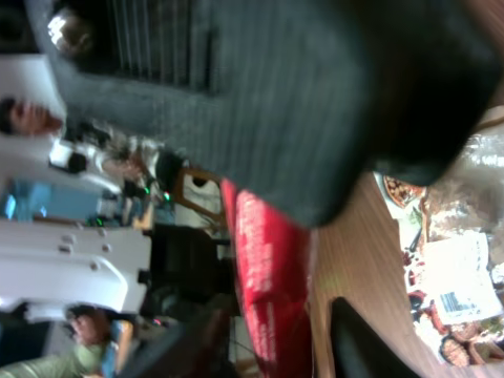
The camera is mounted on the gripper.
How wide is the white printed sticker, for grasping purposes in cm?
About 3.9 centimetres.
Find the distance between the white printed sticker and the camera. Measure in cm.
About 19.5 centimetres.
